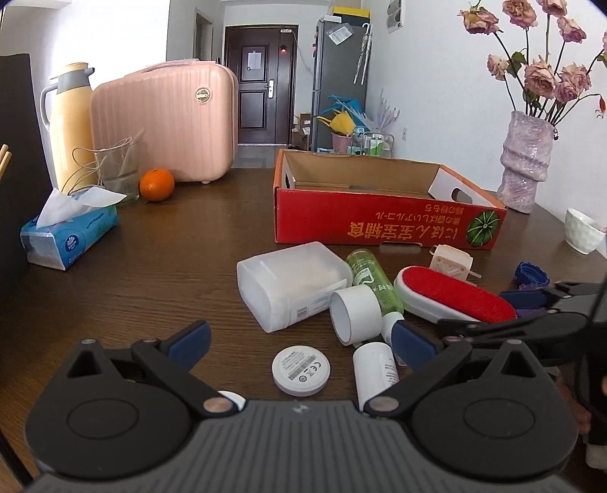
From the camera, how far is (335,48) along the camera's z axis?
7.893 feet

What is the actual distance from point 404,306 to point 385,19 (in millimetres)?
2764

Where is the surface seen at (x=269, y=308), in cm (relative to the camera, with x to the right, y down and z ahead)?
(-2.4, 4.1, 20.8)

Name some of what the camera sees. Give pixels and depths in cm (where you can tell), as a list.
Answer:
- vase [526, 167]: 48.8 cm
- round white disc [301, 371]: 18.5 cm
- white cup [582, 235]
- tissue pack [70, 237]: 26.9 cm
- yellow thermos [70, 121]
- translucent white case [288, 281]: 22.3 cm

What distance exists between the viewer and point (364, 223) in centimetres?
33.3

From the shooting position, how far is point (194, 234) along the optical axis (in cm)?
35.9

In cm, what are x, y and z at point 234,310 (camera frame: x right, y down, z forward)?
(-6.1, 5.2, 24.8)

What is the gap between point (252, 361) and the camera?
20.0 cm

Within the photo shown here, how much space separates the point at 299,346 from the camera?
0.673 ft

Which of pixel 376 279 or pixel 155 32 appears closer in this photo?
pixel 376 279

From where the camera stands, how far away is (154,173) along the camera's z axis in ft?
1.43

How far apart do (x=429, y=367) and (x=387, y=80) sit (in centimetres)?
255.2

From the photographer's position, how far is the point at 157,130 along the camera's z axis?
447mm

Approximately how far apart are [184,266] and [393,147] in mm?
2072

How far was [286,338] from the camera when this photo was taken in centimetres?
22.3

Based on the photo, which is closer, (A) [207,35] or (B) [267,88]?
(A) [207,35]

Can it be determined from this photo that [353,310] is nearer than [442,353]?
No

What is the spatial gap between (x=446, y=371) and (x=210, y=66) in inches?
20.94
